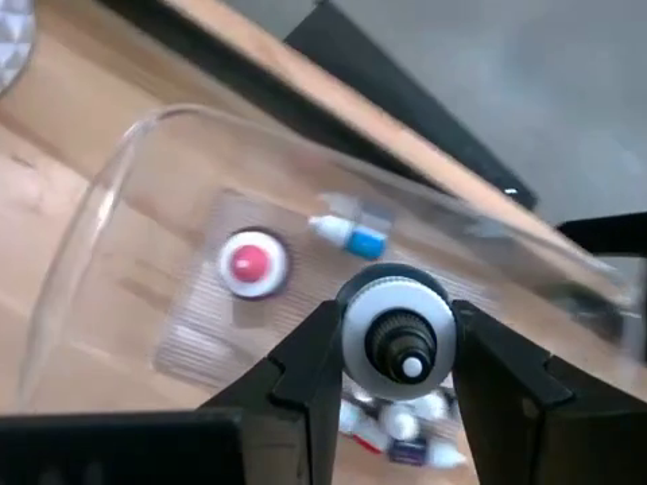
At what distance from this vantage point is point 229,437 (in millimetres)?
35

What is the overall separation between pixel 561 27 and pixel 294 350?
4.784 feet

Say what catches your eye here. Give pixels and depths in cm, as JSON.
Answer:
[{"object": "red-topped bottle", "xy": [252, 263], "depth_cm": 17.7}]

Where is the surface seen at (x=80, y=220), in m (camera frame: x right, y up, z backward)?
(-0.148, 0.013, -0.275)

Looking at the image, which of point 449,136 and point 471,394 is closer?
point 471,394

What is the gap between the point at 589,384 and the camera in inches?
2.40

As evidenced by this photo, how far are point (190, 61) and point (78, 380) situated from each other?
0.684 ft

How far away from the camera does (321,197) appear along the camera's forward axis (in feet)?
0.93

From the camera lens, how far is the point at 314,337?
0.271ft

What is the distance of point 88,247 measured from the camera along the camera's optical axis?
27.5 centimetres

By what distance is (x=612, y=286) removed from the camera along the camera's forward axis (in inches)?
10.87

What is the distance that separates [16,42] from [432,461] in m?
0.35

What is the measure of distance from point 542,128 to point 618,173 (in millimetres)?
259

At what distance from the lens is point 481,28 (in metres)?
1.18

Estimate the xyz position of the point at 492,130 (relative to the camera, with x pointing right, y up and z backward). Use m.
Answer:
(0.466, 0.310, -1.170)

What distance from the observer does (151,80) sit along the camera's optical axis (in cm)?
28.1

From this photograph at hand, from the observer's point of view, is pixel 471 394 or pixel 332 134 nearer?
pixel 471 394

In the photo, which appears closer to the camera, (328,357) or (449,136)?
(328,357)
